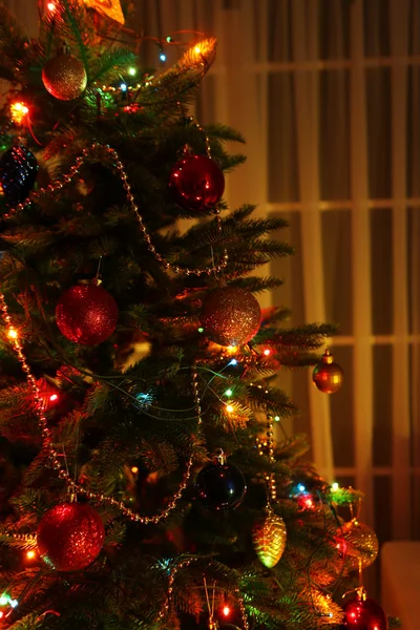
the pine cone ornament @ (270,540) width, estimated: 42 mm
the red bauble @ (70,537)_width: 81 mm
longest side of the window pane @ (379,131): 256 mm
breadth of the dark blue ornament @ (221,486): 61 mm
depth at the gold glitter ornament @ (231,316): 1032 mm
the window pane @ (379,131) vs the pine cone ornament @ (270,540) farther: the window pane
width of the gold glitter ornament @ (231,316) in scene: 75 mm
